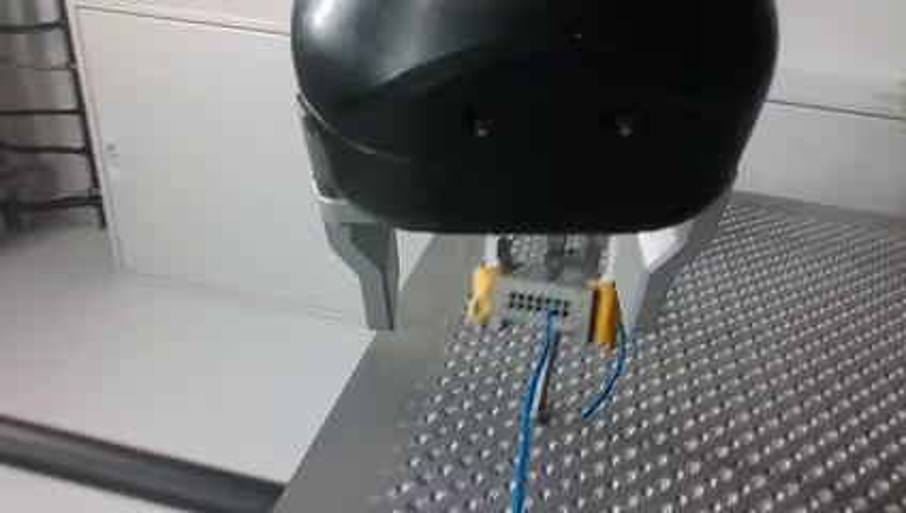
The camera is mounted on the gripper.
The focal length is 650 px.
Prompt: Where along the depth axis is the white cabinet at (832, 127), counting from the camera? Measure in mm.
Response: approx. 1236 mm

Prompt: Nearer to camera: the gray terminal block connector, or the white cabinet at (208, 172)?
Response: the gray terminal block connector

